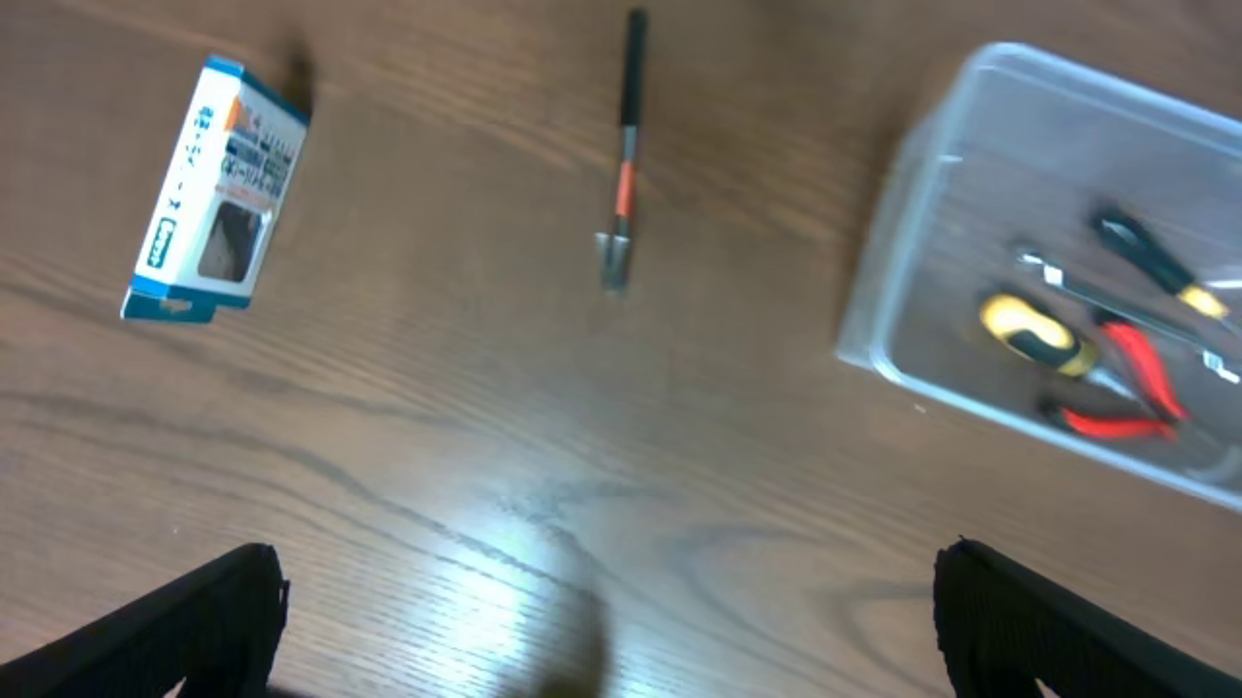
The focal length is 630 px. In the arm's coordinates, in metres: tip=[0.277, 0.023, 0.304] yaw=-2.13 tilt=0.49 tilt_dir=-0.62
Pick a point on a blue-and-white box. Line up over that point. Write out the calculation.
Blue-and-white box: pixel (243, 132)
Spot straight below the gripper: (607, 420)
Gap right in the image ≈ -0.207 m
Gap up in the image ≈ 0.164 m
Image right, in the arm's axes = (cos(yaw), sin(yaw)) = (cos(-2.13), sin(-2.13)) = (-0.531, -0.848)
Image up, in the arm's axes = (-sin(yaw), cos(yaw)) = (0.848, -0.531)
Move = gap right · image right + gap up · image up = -0.207 · (-0.531, -0.848) + 0.164 · (0.848, -0.531) = (0.249, 0.088) m
Goal = tip + move = (0.277, 0.023) + (0.249, 0.088) = (0.526, 0.111) m
Distance to move = √(0.249² + 0.088²) = 0.264 m
Lined up already (within 0.02 m)? 0.264 ≥ 0.02, so no
